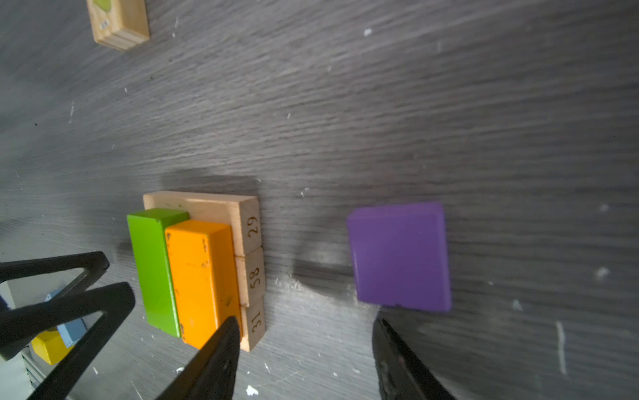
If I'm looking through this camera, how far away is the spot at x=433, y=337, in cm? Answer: About 8.6 centimeters
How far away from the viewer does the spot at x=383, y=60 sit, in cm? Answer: About 7.7 centimeters
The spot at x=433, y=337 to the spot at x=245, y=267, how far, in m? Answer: About 0.083 meters
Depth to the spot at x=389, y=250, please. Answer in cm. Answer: About 7.3 centimeters
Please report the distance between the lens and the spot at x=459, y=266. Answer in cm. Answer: About 7.8 centimeters
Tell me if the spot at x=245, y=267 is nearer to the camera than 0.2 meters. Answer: Yep
